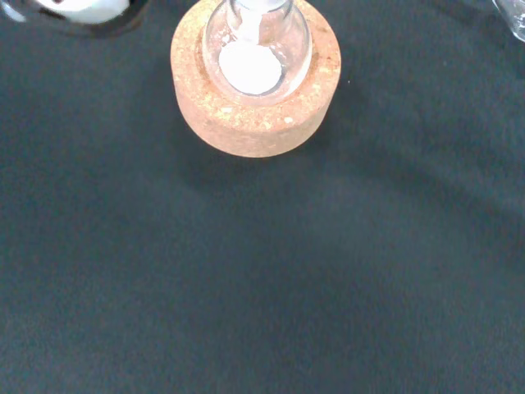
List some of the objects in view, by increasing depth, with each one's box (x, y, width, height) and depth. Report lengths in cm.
clear glass flask: [203, 0, 109, 106]; 21.8 cm
round cork stand: [171, 0, 170, 158]; 22.2 cm

